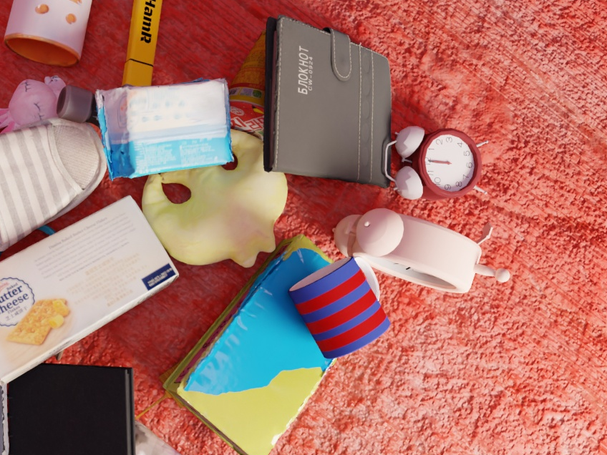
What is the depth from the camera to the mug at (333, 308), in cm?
67.0
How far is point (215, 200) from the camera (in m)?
0.704
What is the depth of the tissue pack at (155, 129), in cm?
67.5
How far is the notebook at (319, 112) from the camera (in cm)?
72.6
